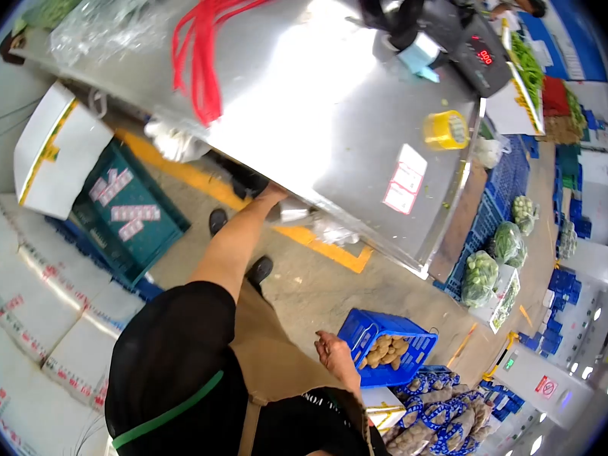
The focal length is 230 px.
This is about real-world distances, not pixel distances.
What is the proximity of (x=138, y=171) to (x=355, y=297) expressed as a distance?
1.50 meters

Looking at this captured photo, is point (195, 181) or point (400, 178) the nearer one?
point (400, 178)

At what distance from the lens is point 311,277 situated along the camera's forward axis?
4.439ft

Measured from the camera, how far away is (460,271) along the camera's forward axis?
1622mm

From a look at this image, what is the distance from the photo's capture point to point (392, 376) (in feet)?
4.66

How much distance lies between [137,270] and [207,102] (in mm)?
1054

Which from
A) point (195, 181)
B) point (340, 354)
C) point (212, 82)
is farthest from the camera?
point (195, 181)

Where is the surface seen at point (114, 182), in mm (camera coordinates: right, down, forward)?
(-985, -245, 907)

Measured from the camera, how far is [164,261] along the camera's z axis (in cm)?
113.9

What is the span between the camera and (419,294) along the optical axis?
1.71m

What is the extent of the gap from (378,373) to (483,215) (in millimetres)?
1566

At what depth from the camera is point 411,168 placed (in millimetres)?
480

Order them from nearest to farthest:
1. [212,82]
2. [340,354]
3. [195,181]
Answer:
1. [212,82]
2. [340,354]
3. [195,181]

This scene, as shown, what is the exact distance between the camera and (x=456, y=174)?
556 millimetres

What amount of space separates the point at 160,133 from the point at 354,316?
1.45 meters

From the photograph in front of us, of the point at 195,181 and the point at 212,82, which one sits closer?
the point at 212,82

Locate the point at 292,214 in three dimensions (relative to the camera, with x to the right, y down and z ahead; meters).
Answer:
(-0.029, -0.036, 0.609)

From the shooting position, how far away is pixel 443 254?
875 millimetres

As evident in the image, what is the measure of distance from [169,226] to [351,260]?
1.06 metres

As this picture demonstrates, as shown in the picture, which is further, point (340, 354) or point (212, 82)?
point (340, 354)

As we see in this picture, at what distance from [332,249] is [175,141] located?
1.05 m

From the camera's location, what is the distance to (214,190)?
3.730ft

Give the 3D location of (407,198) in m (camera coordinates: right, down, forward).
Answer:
(0.233, -0.066, 0.489)
